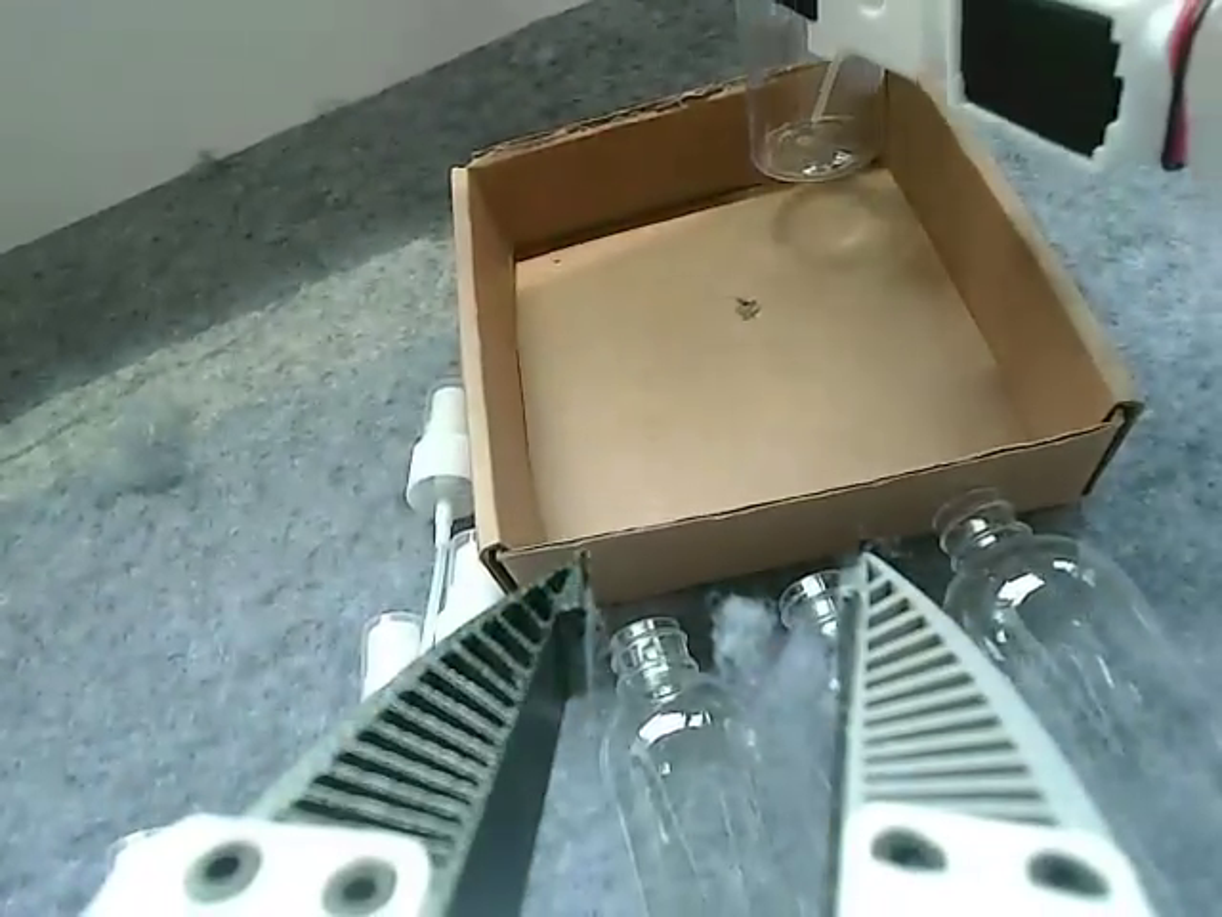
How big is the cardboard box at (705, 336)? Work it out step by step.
Real size ≈ 15.2 cm
Endpoints: (469, 389), (1054, 258)
Size in pixels = √((1054 − 469)² + (389 − 258)²) = 599 px
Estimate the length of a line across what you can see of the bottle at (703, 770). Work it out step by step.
Real size ≈ 3.5 cm
Endpoints: (616, 792), (758, 757)
Size in pixels = √((758 − 616)² + (792 − 757)²) = 146 px
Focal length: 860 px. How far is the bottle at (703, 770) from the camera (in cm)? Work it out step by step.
Depth = focal length × real size ÷ size in pixels = 860 × 3.5 ÷ 146 = 20.6 cm
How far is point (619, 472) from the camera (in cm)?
25.4
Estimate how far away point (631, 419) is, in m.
0.26
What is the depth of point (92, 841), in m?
0.23
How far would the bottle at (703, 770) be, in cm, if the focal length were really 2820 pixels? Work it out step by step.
Depth = focal length × real size ÷ size in pixels = 2820 × 3.5 ÷ 146 = 67.6 cm
